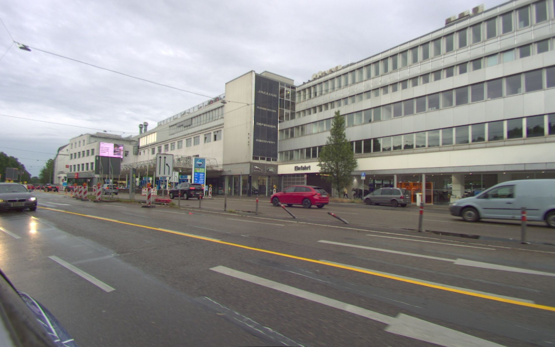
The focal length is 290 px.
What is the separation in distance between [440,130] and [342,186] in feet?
36.6

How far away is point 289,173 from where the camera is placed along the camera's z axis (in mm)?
44597

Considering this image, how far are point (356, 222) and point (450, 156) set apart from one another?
20.3 meters

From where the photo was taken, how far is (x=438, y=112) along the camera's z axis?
27.6 meters

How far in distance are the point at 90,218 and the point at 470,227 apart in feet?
49.0

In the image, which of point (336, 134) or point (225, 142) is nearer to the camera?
point (336, 134)

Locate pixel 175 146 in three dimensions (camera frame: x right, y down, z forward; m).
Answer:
(-22.61, -5.82, 66.84)

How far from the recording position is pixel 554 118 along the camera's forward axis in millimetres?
22432

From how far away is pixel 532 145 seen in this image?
21.9 meters

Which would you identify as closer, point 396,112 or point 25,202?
point 25,202

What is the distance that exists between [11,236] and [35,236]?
2.37ft

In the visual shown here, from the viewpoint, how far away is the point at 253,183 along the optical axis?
49302 mm

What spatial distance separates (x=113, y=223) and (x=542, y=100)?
95.7 feet

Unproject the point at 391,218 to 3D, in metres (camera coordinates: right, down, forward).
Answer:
(5.53, 2.08, 13.48)

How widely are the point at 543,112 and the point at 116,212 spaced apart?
29.7 metres

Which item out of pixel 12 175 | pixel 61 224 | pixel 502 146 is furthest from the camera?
pixel 12 175

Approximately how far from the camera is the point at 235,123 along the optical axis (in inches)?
1867

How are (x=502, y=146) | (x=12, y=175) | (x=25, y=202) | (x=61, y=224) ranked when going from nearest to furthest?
(x=61, y=224), (x=25, y=202), (x=502, y=146), (x=12, y=175)

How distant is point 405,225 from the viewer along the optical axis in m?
10.8

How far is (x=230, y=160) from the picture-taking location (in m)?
47.9

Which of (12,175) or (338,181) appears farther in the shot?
(12,175)

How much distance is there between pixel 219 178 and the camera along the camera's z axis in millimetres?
57761

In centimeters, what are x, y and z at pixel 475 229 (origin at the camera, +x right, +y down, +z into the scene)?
(696, 190, 990)
